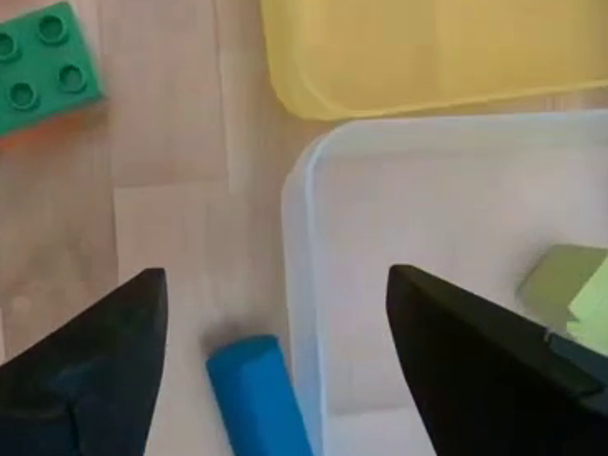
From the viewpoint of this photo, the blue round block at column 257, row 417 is 0.200m away.
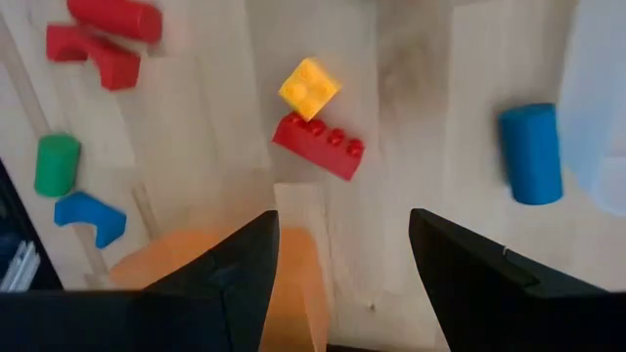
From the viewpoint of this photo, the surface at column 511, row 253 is 0.073m away.
